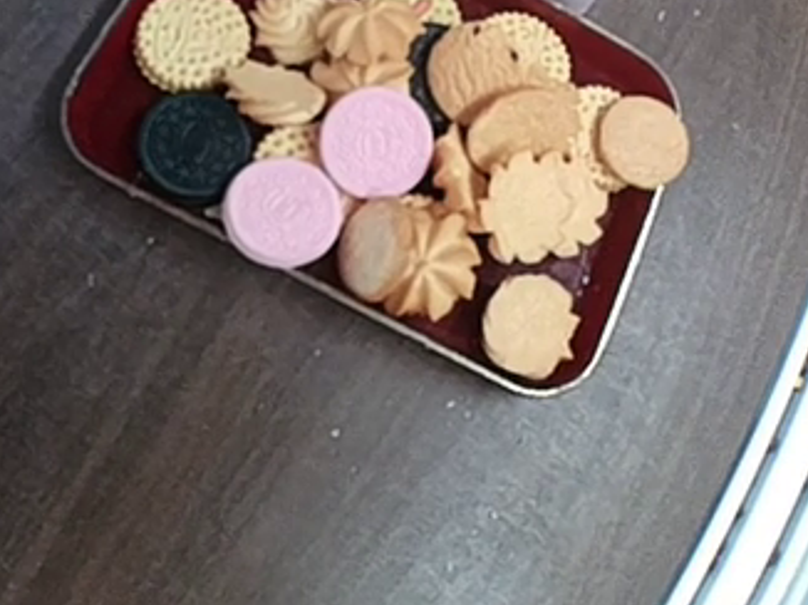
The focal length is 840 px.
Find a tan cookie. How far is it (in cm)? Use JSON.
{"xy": [192, 38], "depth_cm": 33.5}
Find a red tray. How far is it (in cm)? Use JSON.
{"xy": [107, 95], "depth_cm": 33.3}
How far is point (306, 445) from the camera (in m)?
0.323
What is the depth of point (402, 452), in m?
0.326
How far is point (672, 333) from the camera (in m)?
0.345
